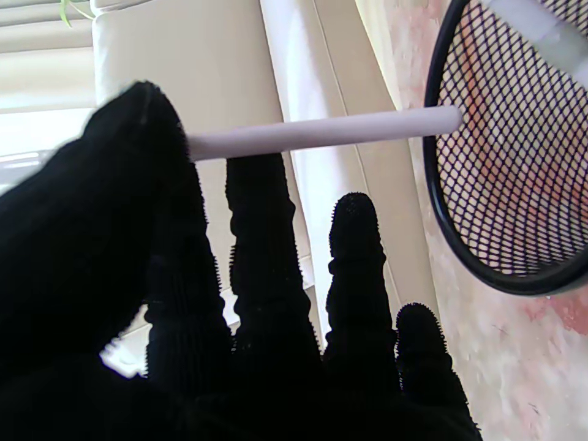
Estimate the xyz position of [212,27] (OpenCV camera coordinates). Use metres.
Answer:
(-0.109, -0.258, 0.443)

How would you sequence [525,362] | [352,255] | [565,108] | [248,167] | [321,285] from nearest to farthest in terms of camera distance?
1. [248,167]
2. [352,255]
3. [565,108]
4. [525,362]
5. [321,285]

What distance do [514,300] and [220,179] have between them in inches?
11.88

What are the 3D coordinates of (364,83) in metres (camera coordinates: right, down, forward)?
(0.090, -0.176, 0.439)

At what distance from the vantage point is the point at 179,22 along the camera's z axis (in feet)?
1.431

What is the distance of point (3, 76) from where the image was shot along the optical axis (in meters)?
0.391

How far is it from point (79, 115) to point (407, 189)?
0.408 m

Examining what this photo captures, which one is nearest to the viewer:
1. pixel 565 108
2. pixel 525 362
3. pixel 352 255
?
pixel 352 255

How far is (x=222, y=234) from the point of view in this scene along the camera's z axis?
369mm

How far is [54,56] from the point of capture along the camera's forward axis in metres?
0.408

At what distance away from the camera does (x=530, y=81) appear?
0.728ft

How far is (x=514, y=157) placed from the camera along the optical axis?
0.796 ft

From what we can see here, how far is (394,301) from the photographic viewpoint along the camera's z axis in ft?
1.232

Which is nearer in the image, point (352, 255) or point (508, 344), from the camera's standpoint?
point (352, 255)

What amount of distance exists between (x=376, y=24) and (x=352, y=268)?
44.4 centimetres

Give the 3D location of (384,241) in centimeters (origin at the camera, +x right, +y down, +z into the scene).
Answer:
(10.3, 2.4, 39.1)

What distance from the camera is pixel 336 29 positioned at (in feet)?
1.491

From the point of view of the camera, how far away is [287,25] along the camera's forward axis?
0.443m

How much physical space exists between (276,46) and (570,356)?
0.430 meters

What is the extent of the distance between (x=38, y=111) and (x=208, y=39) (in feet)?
0.755

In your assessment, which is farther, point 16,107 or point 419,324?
point 16,107

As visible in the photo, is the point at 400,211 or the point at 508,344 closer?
the point at 508,344
